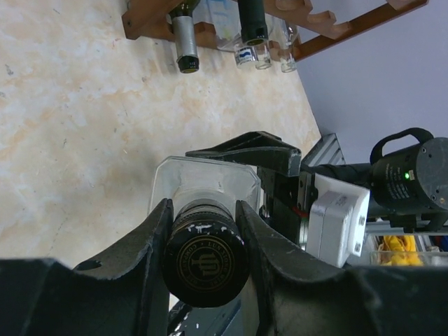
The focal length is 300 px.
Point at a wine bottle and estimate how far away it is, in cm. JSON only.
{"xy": [251, 24], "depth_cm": 32.7}
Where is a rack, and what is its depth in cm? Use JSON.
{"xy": [144, 17], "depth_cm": 35.6}
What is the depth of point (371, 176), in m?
0.269
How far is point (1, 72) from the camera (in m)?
0.277
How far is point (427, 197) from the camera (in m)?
0.219
